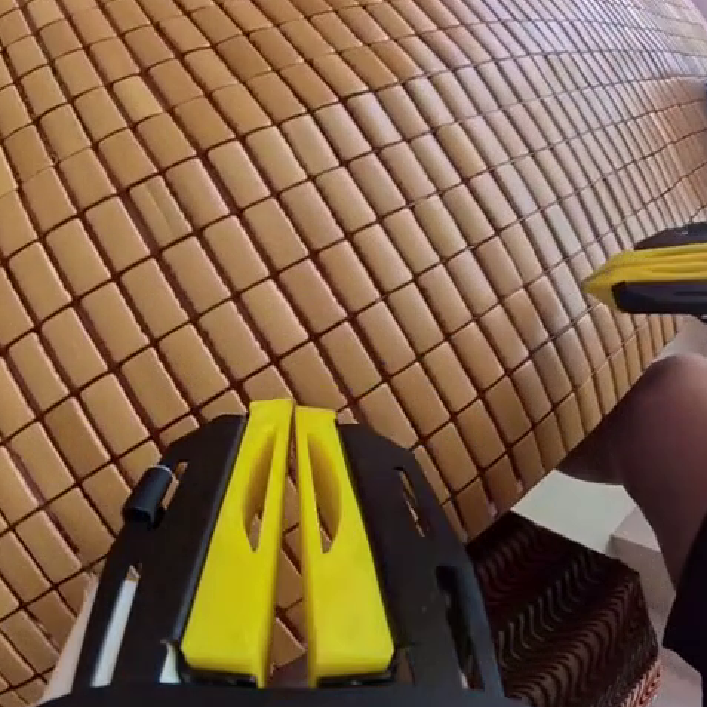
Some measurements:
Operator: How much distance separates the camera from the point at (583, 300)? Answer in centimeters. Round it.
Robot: ~28 centimetres
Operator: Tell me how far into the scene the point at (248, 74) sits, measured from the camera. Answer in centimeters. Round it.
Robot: ~21 centimetres
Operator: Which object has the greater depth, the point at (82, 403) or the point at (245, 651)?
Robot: the point at (82, 403)
